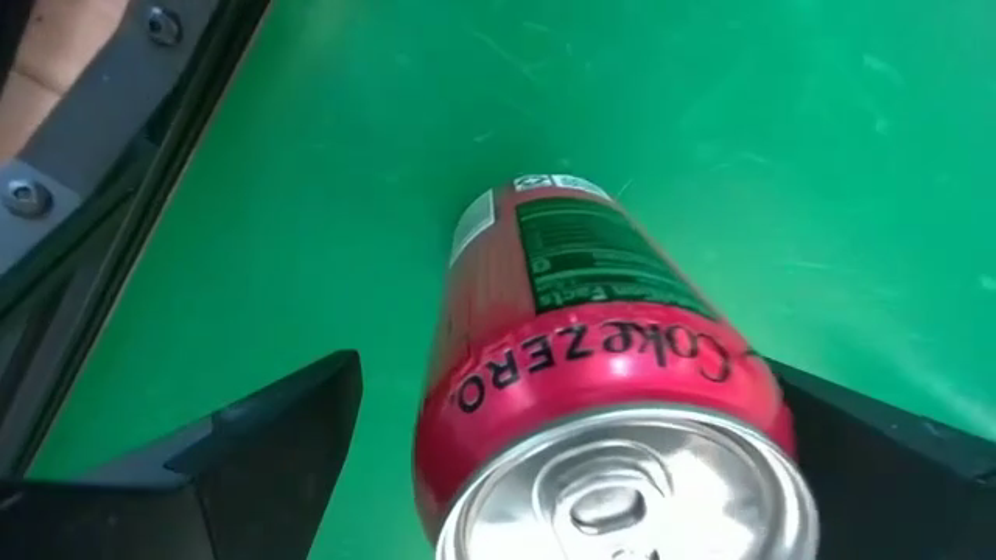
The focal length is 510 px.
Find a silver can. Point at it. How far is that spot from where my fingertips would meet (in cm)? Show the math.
Where the fingertips would meet: pixel (549, 373), depth ≈ 11.0 cm
Silver can: pixel (645, 481), depth ≈ 7.1 cm
Forward = object depth - fingertip depth = 7.1 - 11.0 = -3.9 cm
Right of the fingertips ≈ 1.0 cm
Down from the fingertips ≈ 0.9 cm
Total distance = sqrt(forward^2 + right^2 + down^2) = sqrt((-3.9)^2 + 1.0^2 + 0.9^2) = 4.1 cm
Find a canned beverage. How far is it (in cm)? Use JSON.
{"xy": [599, 380], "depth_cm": 6.8}
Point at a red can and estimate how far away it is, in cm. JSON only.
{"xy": [579, 332], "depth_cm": 7.3}
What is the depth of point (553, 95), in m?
0.16
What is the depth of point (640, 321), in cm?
7.4
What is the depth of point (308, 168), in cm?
17.1
